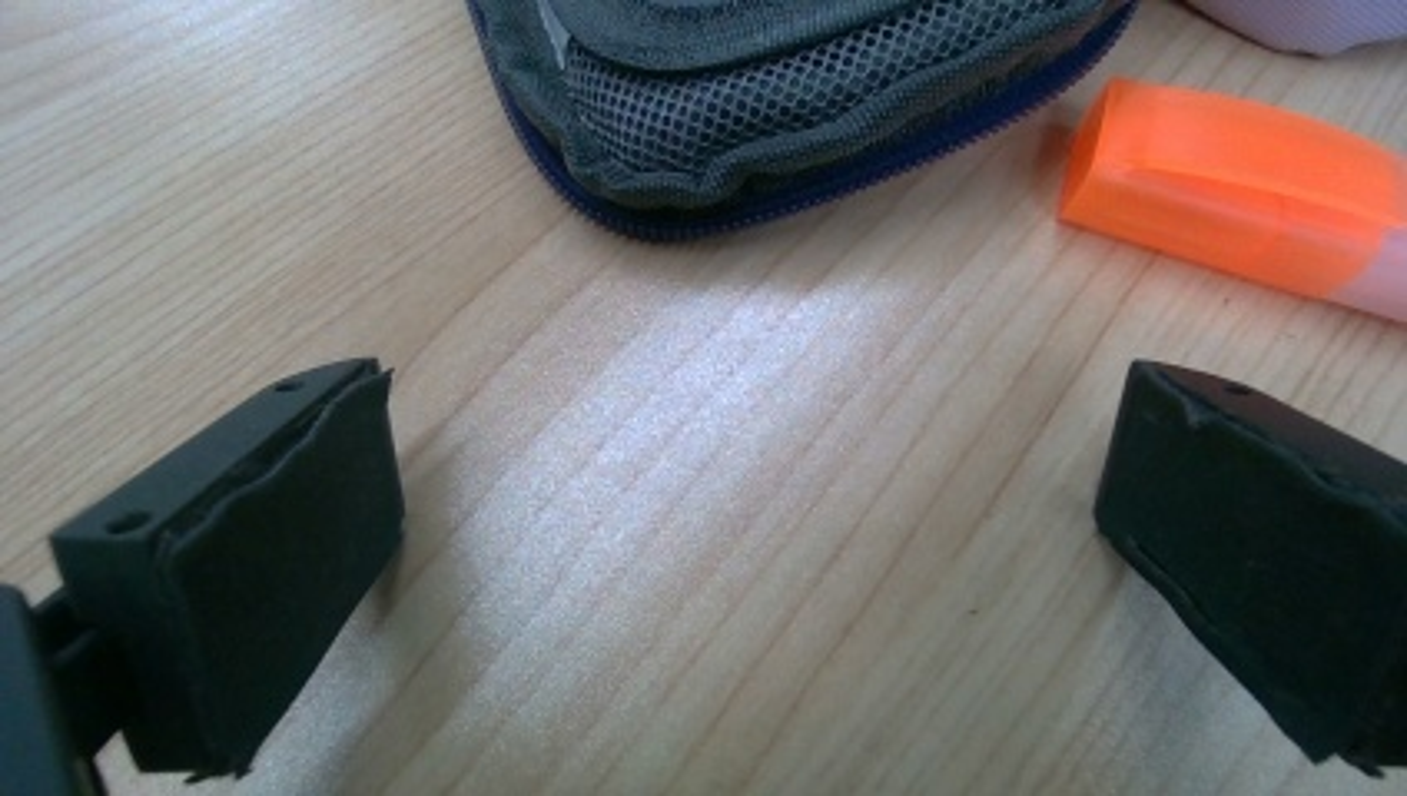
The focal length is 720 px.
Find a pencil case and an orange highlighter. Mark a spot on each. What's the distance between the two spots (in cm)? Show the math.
Pencil case: pixel (711, 114), depth ≈ 10.3 cm
Orange highlighter: pixel (1212, 177), depth ≈ 10.2 cm
Difference across the image ≈ 7.2 cm
Depth difference = 10.3 - 10.2 = 0.1 cm
Total distance = √(difference across the image² + depth difference²) = √(7.2² + 0.1²) = 7.2 cm
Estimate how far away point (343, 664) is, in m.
0.09
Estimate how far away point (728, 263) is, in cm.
11.2
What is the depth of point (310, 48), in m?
0.13
